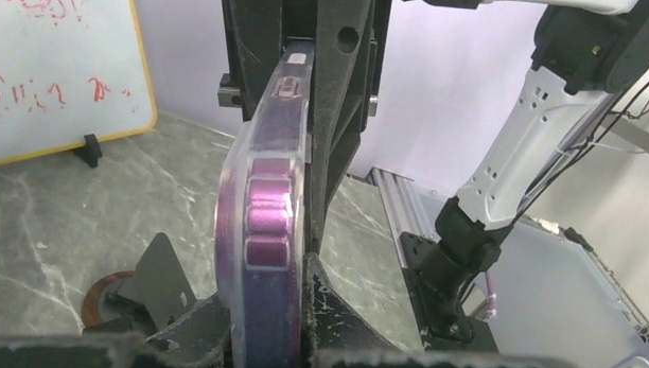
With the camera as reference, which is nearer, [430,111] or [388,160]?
[430,111]

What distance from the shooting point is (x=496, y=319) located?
68.6 centimetres

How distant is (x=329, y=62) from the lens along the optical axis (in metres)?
0.17

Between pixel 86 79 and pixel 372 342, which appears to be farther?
pixel 86 79

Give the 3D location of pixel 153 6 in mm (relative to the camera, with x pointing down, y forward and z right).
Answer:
(-270, 696, -262)

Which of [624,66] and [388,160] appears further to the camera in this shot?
[388,160]

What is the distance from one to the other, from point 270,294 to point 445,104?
0.82m

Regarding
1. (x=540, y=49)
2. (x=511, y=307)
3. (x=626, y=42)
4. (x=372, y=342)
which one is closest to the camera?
(x=372, y=342)

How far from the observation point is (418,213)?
0.83 m

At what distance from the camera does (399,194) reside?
85.8 centimetres

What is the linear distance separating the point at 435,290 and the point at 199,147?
40.7 cm

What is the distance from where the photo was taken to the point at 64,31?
533 millimetres

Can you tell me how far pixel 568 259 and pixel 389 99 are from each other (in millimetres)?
522

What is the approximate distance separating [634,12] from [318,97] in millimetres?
364

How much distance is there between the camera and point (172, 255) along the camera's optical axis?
425 mm

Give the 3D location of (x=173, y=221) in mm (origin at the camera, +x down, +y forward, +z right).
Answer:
(46, 553, -186)

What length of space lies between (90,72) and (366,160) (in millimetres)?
506

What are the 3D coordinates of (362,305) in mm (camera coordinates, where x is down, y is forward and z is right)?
(156, 580, 48)

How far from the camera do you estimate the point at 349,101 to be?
0.21 metres

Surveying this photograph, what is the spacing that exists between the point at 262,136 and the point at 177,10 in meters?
0.71

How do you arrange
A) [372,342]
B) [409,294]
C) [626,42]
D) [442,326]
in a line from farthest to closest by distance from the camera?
[409,294], [442,326], [626,42], [372,342]

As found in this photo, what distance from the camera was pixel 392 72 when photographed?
2.600ft

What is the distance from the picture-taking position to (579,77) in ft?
1.46
